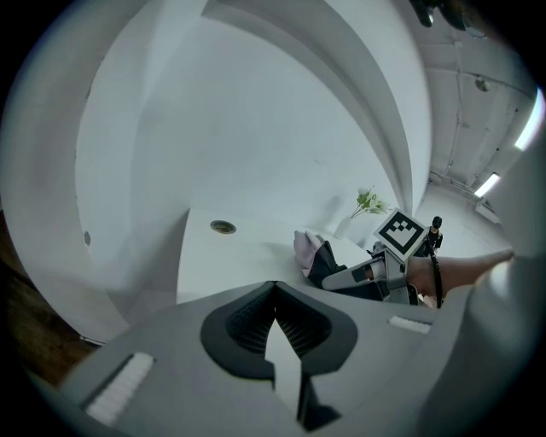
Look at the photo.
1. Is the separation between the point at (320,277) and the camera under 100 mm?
nope
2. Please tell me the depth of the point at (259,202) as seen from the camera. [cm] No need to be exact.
about 44 cm
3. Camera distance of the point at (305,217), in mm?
about 577 mm
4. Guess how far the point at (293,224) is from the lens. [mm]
about 561 mm
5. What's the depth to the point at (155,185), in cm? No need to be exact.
about 27 cm
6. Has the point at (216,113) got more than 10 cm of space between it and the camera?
yep
